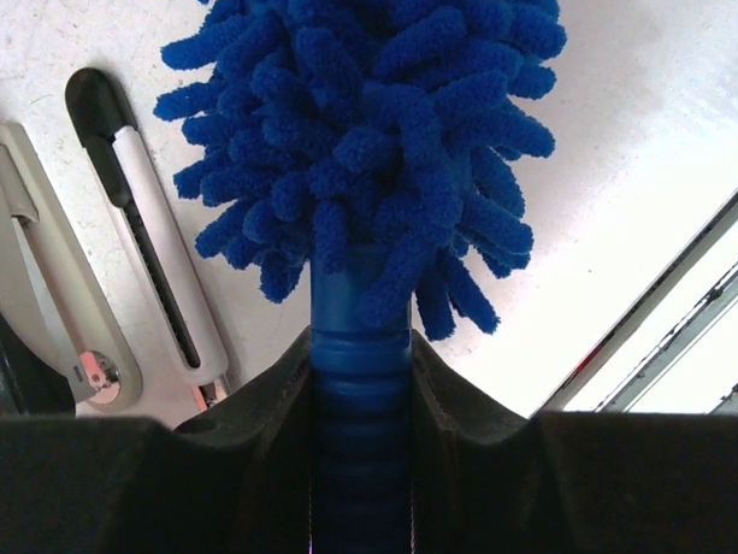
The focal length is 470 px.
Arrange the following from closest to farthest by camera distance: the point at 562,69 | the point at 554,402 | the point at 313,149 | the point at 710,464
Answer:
the point at 710,464
the point at 313,149
the point at 562,69
the point at 554,402

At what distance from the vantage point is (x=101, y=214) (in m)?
0.23

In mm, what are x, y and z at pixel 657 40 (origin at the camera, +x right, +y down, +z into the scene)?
(98, -81, 161)

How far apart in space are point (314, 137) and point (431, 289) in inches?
1.66

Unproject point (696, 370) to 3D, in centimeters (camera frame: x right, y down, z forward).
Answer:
(12.4, 3.5, 17.8)

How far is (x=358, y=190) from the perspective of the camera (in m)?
0.10

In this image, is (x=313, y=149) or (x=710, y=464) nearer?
(x=710, y=464)

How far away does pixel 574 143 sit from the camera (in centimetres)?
17.3

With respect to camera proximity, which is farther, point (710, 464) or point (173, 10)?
point (173, 10)

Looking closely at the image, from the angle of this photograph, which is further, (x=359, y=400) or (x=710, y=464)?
(x=359, y=400)

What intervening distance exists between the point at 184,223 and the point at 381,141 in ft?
0.50

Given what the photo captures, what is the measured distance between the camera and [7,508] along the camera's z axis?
1.18 inches

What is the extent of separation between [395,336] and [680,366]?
0.13 meters

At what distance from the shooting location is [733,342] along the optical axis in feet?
0.57

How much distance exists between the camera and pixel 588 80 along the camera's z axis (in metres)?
0.17

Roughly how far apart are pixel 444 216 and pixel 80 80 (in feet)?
0.65

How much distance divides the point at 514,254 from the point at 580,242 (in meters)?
0.08

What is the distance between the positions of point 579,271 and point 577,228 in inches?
0.65

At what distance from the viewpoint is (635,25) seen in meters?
0.16

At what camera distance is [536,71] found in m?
0.10

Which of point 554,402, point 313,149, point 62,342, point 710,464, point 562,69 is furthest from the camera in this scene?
point 62,342

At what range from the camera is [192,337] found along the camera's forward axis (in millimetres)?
215

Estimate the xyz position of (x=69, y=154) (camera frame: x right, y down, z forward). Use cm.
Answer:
(-14.7, -6.0, 22.9)
